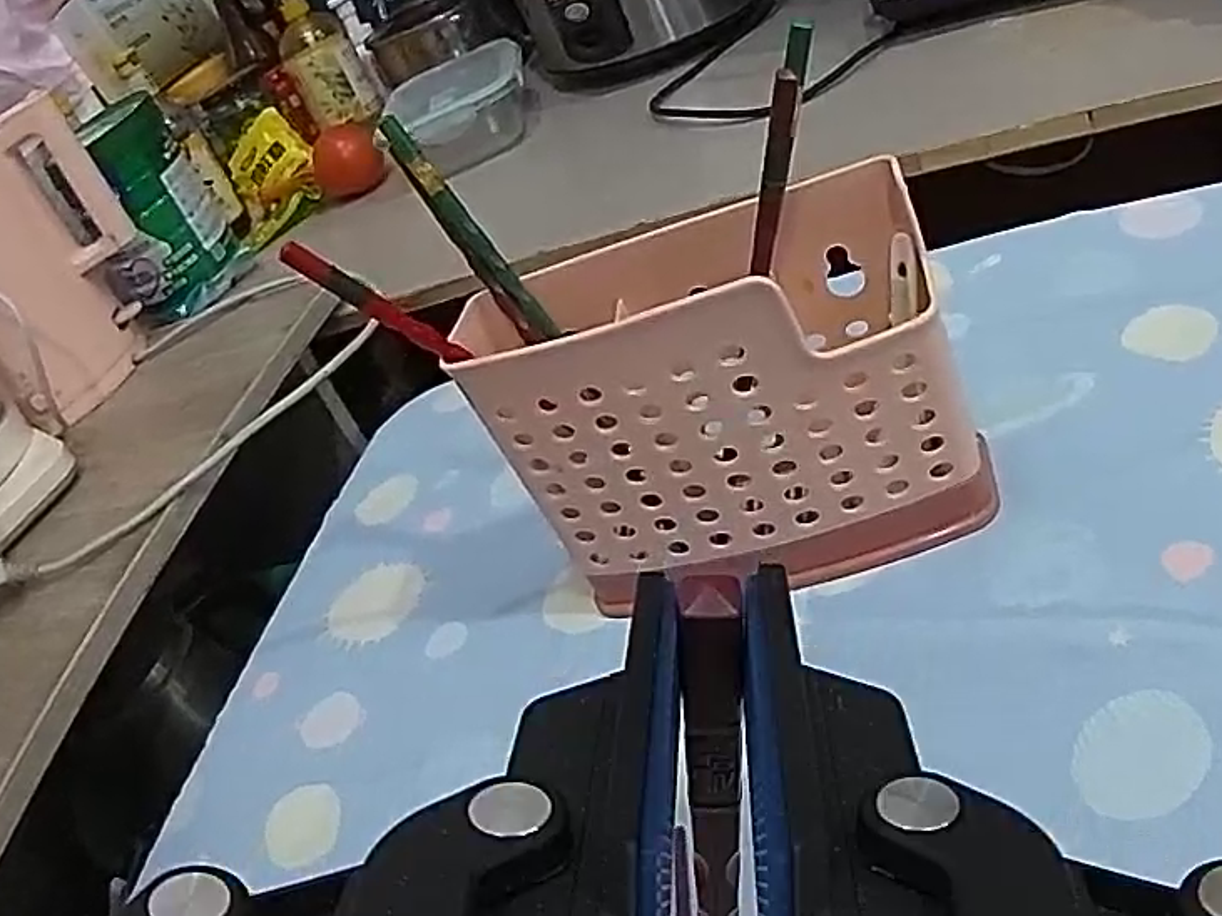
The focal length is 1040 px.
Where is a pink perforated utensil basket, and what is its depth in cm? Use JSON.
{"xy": [711, 423], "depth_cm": 39.7}
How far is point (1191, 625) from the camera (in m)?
0.335
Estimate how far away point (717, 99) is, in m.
0.858
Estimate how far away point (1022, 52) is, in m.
0.725
